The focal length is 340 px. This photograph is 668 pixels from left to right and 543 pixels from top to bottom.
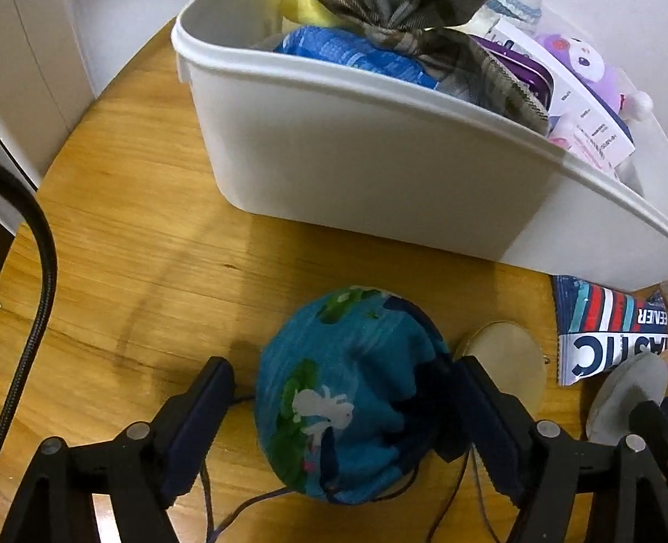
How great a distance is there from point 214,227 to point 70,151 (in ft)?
0.33

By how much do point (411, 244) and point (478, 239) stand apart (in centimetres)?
3.4

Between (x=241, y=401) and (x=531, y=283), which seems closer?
(x=241, y=401)

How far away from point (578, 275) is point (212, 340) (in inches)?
7.18

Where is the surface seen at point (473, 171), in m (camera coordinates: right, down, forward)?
(0.043, -0.031, 0.093)

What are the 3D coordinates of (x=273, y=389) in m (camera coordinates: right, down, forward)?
(-0.017, 0.033, 0.089)

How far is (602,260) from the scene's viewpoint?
12.7 cm

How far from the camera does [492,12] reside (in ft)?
0.50

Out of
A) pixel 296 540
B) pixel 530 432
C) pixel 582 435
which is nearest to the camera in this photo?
pixel 530 432

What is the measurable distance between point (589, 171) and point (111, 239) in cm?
18.2

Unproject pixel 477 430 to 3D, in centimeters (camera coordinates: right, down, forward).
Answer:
(4.1, 4.6, 8.3)

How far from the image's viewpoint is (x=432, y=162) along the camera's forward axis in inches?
3.67

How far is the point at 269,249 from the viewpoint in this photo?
139 millimetres

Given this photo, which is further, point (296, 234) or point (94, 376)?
point (296, 234)

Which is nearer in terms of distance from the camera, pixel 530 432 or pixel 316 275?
pixel 530 432

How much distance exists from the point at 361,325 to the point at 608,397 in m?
0.15

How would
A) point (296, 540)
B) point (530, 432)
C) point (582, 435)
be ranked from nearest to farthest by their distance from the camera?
point (530, 432) → point (296, 540) → point (582, 435)

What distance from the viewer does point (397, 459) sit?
88 millimetres

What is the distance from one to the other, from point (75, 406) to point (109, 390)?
0.062 feet

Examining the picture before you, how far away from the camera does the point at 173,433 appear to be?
69 mm

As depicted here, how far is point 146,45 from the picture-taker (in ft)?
0.55

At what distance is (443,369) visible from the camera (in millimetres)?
104

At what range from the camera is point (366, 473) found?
0.274 ft
